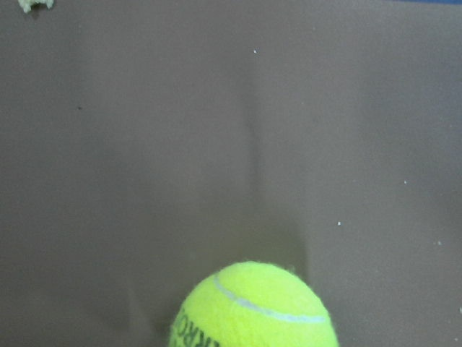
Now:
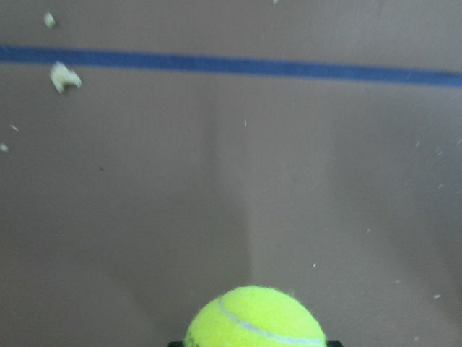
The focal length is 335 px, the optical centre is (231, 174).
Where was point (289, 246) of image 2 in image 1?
[308, 201]
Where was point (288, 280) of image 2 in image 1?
[307, 241]
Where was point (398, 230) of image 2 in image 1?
[441, 181]
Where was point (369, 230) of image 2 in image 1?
[406, 181]
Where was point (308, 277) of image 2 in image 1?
[332, 238]
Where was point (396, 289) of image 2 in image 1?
[437, 252]
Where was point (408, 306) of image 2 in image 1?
[450, 272]
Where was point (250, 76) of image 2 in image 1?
out of view
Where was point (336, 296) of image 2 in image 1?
[364, 260]
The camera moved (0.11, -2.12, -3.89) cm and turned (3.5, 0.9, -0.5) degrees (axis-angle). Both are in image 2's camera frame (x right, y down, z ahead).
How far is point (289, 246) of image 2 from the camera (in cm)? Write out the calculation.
Match in image 1: (308, 201)
Lens distortion: small
With the camera's turn undone = (308, 201) rotated by (-3.5, -0.9, 0.5) degrees = (303, 222)
Shift in y = 222 − 246 = -24 px
Pixels from centre = 222 − 174 = 48 px
Depth = (focal length × move down − pixels from centre × move ahead) / shift = (335 × (-2.12) − 48 × (-3.89)) / (-24) = (-710.2 − (-186.72)) / (-24) = -523.48 / (-24) = 21.8 cm
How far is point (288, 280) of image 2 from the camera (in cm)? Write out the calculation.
Match in image 1: (307, 241)
Lens distortion: small
With the camera's turn undone = (307, 241) rotated by (-3.5, -0.9, 0.5) degrees = (302, 263)
Shift in y = 263 − 280 = -17 px
Pixels from centre = 263 − 174 = 89 px
Depth = (focal length × move down − pixels from centre × move ahead) / shift = (335 × (-2.12) − 89 × (-3.89)) / (-17) = (-710.2 − (-346.21)) / (-17) = -363.99 / (-17) = 21.4 cm
